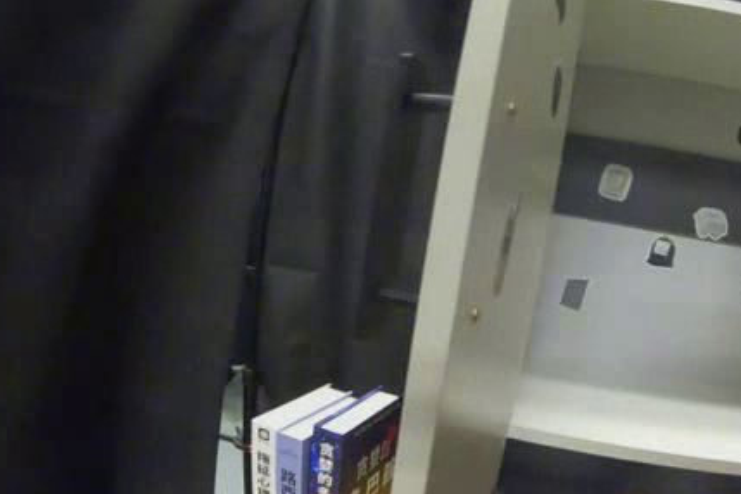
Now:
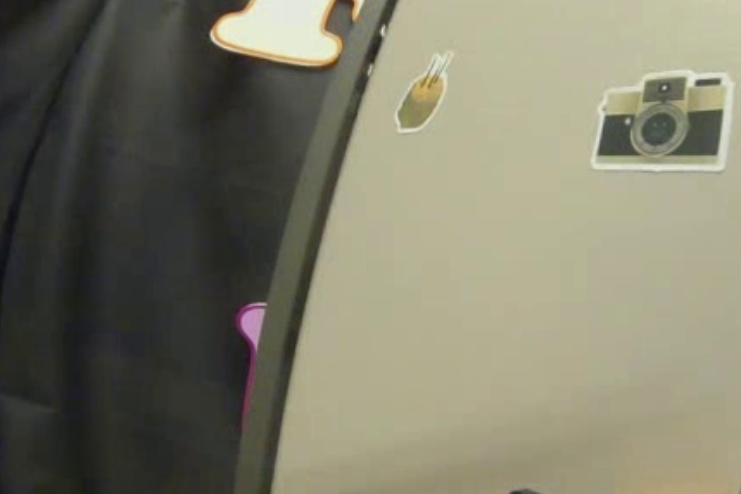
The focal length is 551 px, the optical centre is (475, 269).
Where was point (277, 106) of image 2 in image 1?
hidden
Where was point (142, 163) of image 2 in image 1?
[387, 70]
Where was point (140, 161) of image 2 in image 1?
[385, 69]
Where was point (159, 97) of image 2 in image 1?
[391, 20]
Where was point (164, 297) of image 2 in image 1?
[417, 174]
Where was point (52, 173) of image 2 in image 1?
[310, 83]
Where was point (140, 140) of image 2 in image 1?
[382, 53]
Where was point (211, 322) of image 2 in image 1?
hidden
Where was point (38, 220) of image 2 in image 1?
[302, 120]
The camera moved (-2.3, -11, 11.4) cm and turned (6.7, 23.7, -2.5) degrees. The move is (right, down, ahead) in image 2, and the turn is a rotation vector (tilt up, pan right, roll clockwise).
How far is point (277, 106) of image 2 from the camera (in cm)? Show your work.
Match in image 1: hidden, so can't triangulate
Depth by eye ≈ 55.6 cm
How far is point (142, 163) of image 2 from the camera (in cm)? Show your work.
Match in image 1: (387, 70)
Lens distortion: too large to triangulate
Depth by eye ≈ 52.5 cm
